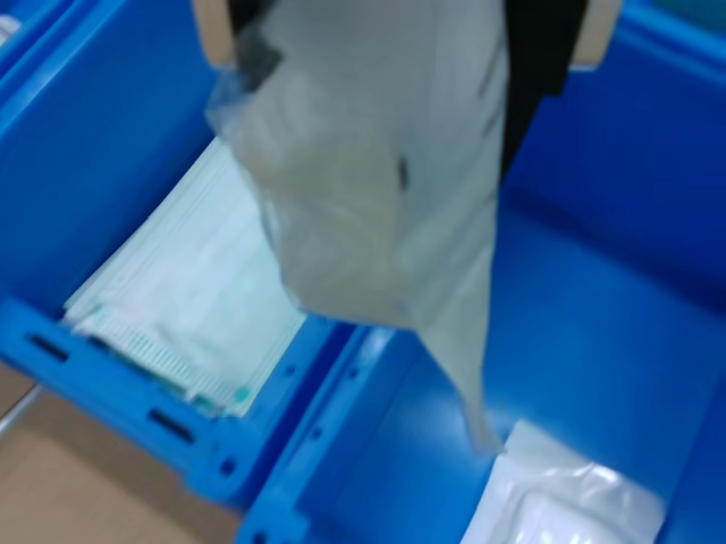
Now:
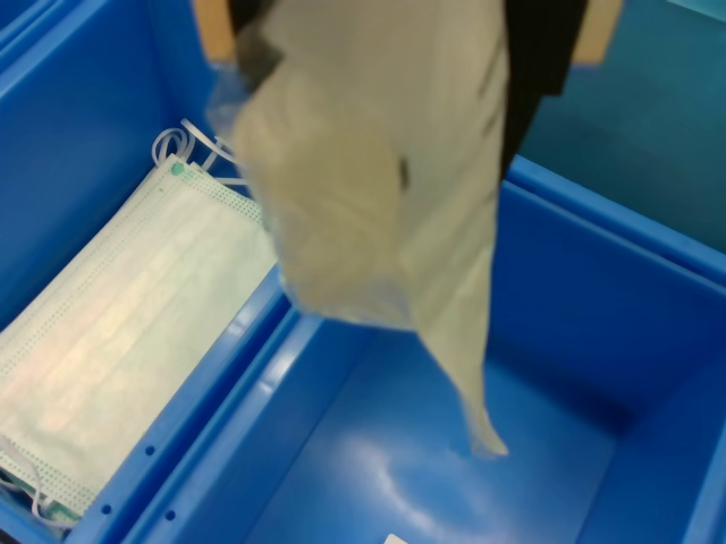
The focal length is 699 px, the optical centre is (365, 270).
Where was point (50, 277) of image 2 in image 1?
[162, 193]
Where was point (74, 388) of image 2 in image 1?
[201, 293]
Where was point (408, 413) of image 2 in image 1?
[522, 308]
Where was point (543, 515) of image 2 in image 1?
[665, 398]
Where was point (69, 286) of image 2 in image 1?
[183, 200]
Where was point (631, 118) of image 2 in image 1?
out of view
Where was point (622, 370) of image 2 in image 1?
out of view
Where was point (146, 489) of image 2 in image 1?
[325, 351]
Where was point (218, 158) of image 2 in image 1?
hidden
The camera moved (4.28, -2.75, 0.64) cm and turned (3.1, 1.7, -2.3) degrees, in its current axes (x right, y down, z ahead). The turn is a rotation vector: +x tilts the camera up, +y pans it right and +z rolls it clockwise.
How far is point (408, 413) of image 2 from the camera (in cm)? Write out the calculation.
In image 1: (522, 308)
Lens distortion: small
Corrected for the turn = (522, 308) rotated by (-3.1, -1.7, 2.3) degrees = (499, 352)
Disparity in x = 499 - 408 = 91 px
Pixels from centre = 499 - 365 = 134 px
Depth = (focal length · move right - pixels from centre · move ahead) / disparity = (699 · 4.28 - 134 · 0.64) / 91 = (2991.72 - 85.76) / 91 = 2905.96 / 91 = 31.9 cm
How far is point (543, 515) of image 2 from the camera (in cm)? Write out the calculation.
In image 1: (665, 398)
Lens distortion: small
Corrected for the turn = (665, 398) rotated by (-3.1, -1.7, 2.3) degrees = (638, 447)
Disparity in x = 638 - 543 = 95 px
Pixels from centre = 638 - 365 = 273 px
Depth = (focal length · move right - pixels from centre · move ahead) / disparity = (699 · 4.28 - 273 · 0.64) / 95 = (2991.72 - 174.72) / 95 = 2817 / 95 = 29.7 cm
